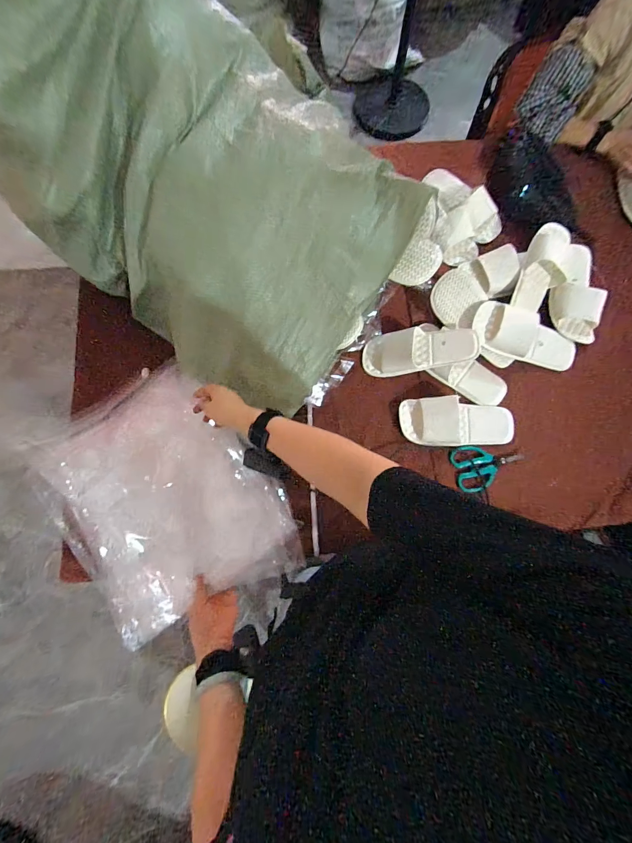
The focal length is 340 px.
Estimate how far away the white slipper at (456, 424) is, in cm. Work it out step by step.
Edges: (398, 421), (514, 421)
Real span parallel to the image plane ≈ 23.3 cm
Apparent span = 514 − 398 = 116 px
Distance from the camera = focal length × real span / apparent span = 340 × 23.3 / 116 = 68.3 cm
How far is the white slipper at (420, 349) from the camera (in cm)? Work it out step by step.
Edges: (362, 360), (477, 337)
Real span parallel to the image plane ≈ 24.5 cm
Apparent span = √((477 − 362)² + (360 − 337)²) = 117 px
Distance from the camera = focal length × real span / apparent span = 340 × 24.5 / 117 = 71.2 cm
